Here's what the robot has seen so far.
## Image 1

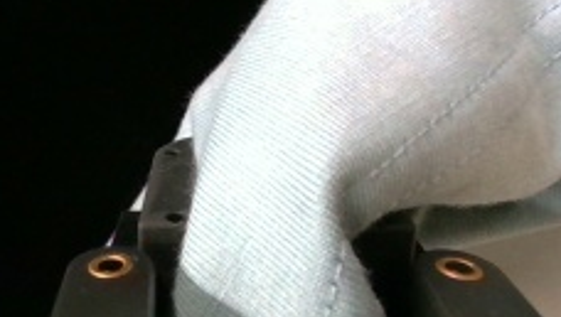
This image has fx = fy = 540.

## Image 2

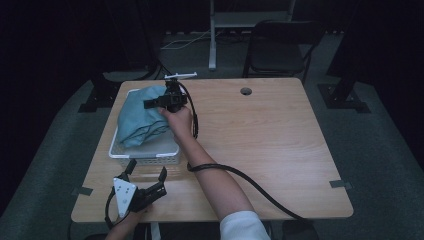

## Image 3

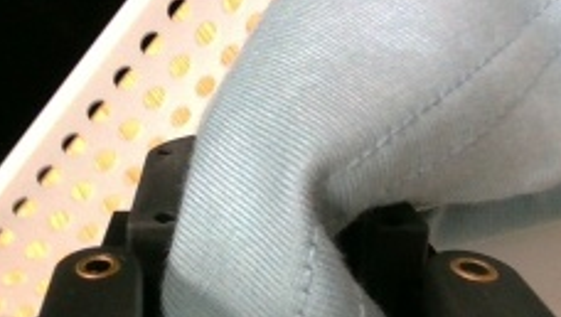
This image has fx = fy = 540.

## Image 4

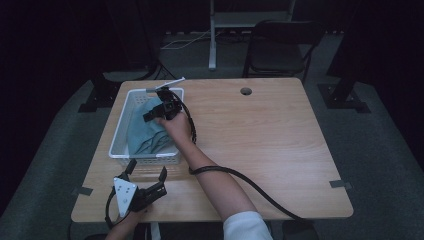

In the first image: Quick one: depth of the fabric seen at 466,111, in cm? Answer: 7.4
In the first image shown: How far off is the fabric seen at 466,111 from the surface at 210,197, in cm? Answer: 3.6
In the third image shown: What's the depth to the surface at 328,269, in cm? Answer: 6.7
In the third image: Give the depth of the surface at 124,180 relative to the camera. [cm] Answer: 20.4
